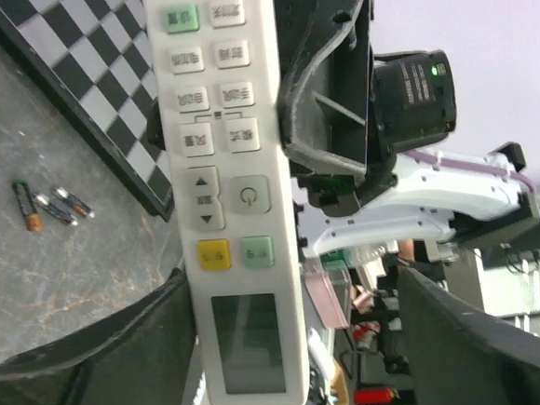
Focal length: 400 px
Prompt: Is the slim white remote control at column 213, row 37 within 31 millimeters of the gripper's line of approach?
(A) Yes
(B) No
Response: (B)

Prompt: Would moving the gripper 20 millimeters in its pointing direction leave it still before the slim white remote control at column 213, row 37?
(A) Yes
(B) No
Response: (A)

